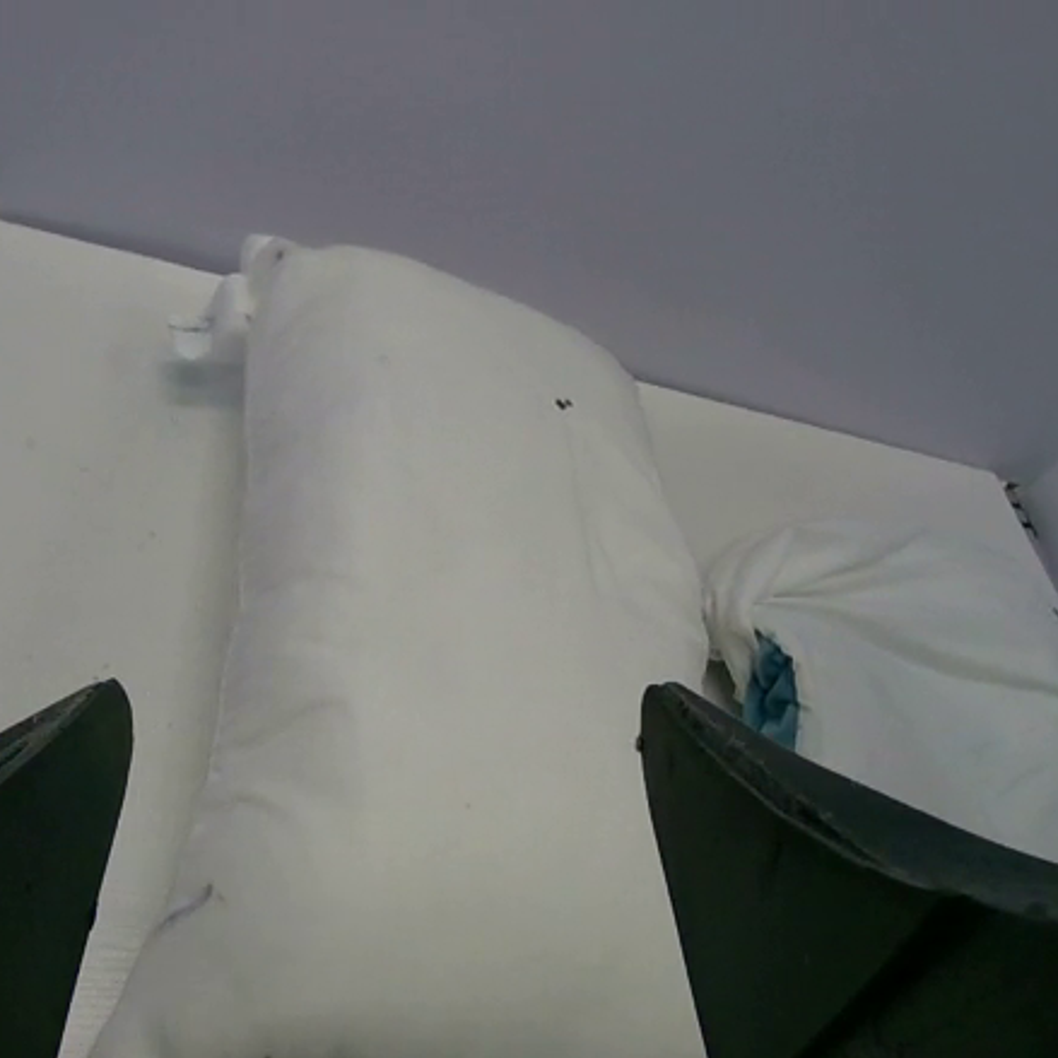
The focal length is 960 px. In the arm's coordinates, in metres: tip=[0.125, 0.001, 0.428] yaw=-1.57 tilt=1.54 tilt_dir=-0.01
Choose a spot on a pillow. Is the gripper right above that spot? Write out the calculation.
Pillow: at (418, 938)
Going straight down, the gripper lands at: (184, 1043)
Offset right in the picture ≈ 0.082 m
Offset up in the picture ≈ 0.040 m
Picture right, in the arm's axes = (cos(yaw), sin(yaw)) = (cos(-1.57), sin(-1.57)) = (0.001, -1.000)
Picture up, in the arm's axes = (-sin(yaw), cos(yaw)) = (1.000, 0.001)
Move = offset right × picture right + offset up × picture up = 0.082 × (0.001, -1.000) + 0.040 × (1.000, 0.001) = (0.040, -0.082) m
Target = tip + move = (0.125, 0.001) + (0.040, -0.082) = (0.165, -0.081) m
Distance to move = √(0.040² + (-0.082)²) = 0.091 m
Lined up (within 0.02 m)? 0.091 ≥ 0.02, so no
